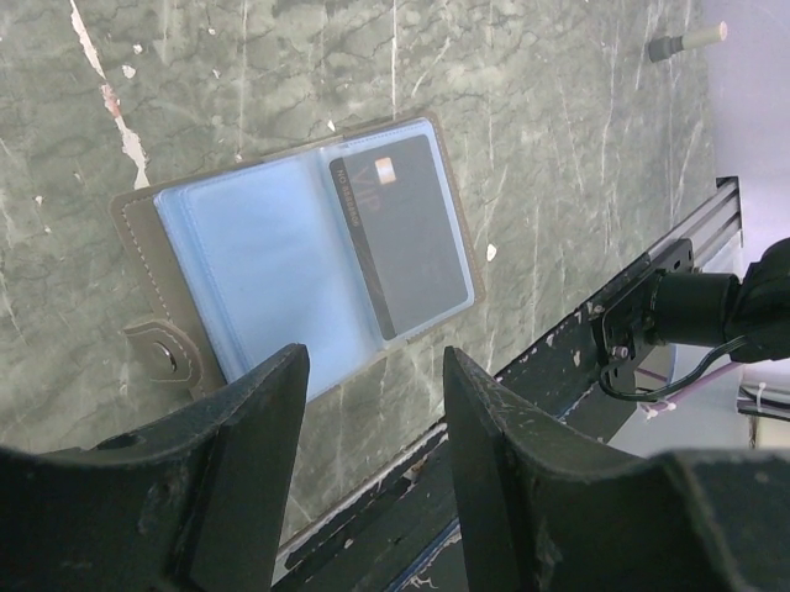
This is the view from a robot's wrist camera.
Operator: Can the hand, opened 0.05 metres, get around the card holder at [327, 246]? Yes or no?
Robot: no
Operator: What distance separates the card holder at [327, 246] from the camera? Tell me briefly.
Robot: About 0.204 metres.
